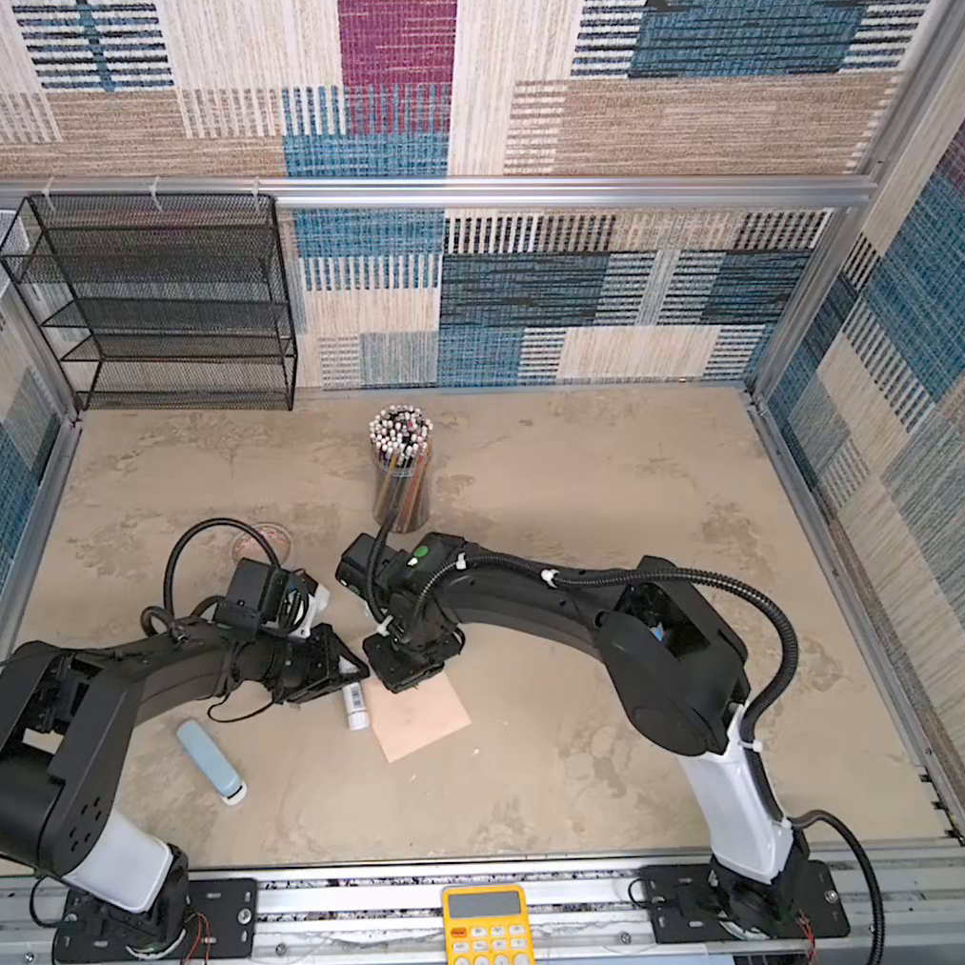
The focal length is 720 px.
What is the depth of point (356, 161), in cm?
94.8
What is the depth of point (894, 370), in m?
0.94
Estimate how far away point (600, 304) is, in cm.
114.0
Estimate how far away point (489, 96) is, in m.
0.88
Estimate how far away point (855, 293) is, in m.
1.01
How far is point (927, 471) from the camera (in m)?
0.89
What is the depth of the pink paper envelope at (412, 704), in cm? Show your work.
Actual size ≈ 10.4 cm
Opposite edges: (374, 723), (451, 686)
Apparent size = √((451 - 374)² + (723 - 686)²) = 85 px
Depth = focal length · actual size / apparent size = 720 · 10.4 / 85 = 88.1 cm
